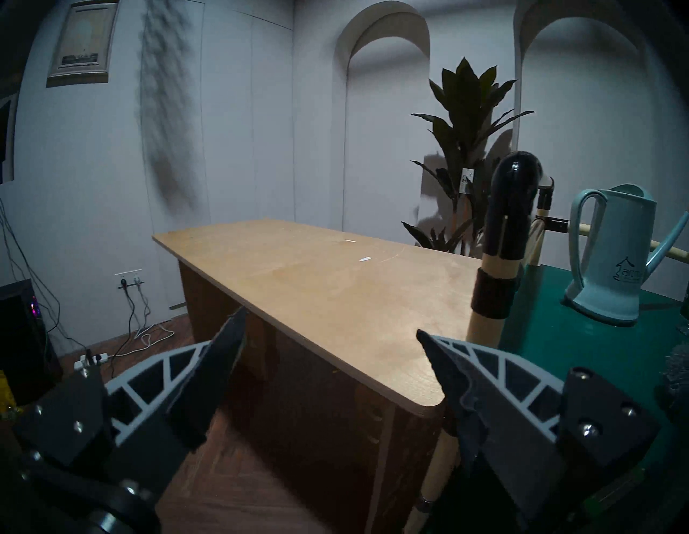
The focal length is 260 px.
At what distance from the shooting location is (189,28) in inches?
55.20

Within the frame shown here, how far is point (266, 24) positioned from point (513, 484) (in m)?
2.723

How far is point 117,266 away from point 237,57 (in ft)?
5.636

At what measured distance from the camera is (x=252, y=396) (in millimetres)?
1194

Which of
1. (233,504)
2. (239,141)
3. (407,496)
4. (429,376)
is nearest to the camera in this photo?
(429,376)

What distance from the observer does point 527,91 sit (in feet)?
4.113

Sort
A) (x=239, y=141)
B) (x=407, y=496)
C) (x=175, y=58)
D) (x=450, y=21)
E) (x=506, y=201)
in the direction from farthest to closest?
1. (x=239, y=141)
2. (x=175, y=58)
3. (x=450, y=21)
4. (x=407, y=496)
5. (x=506, y=201)

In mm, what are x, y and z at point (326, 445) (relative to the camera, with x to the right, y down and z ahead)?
(-50, 708, 961)

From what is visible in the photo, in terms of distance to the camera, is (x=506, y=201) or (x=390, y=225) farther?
(x=390, y=225)

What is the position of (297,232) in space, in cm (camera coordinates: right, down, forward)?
(-17.1, -13.8, 108.2)

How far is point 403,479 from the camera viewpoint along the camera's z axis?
531 millimetres

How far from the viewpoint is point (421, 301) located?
1.599 feet

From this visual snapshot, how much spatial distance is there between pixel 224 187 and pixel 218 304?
1.071m

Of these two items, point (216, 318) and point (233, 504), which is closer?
point (233, 504)

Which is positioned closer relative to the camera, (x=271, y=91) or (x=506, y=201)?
(x=506, y=201)

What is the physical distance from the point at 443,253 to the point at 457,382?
77.0 centimetres

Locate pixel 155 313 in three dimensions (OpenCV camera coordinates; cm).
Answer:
(-132.1, 34.9, 175.2)

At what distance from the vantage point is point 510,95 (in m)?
1.175

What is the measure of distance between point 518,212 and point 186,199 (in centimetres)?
202.2

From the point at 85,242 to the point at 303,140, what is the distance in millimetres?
1783

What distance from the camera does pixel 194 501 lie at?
2.284 ft

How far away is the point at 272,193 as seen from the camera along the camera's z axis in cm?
226.7

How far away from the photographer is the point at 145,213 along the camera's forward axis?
1.570 m
